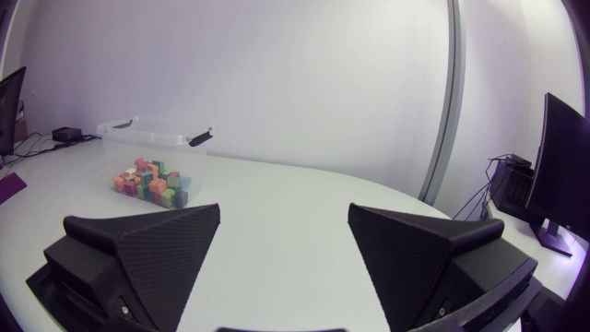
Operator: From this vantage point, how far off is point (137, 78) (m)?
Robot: About 0.715 m.
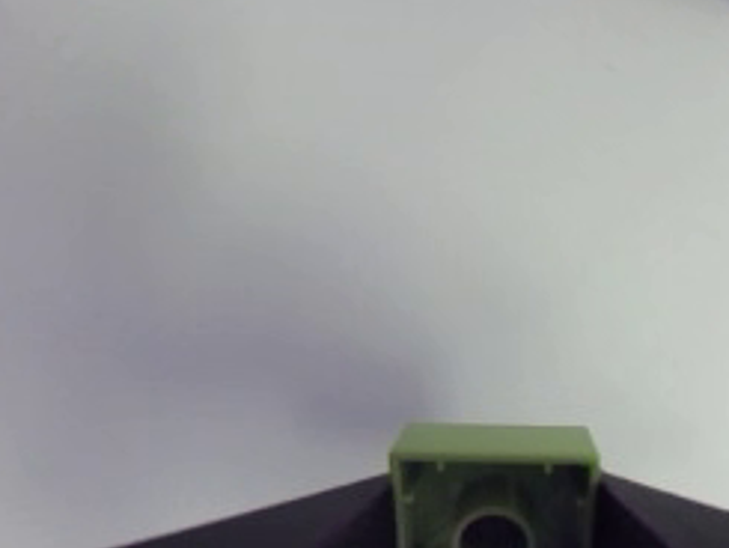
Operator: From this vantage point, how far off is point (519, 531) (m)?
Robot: About 0.090 m.
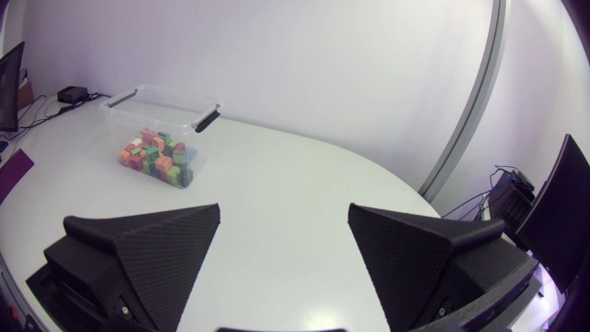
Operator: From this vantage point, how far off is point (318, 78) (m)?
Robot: About 0.698 m.
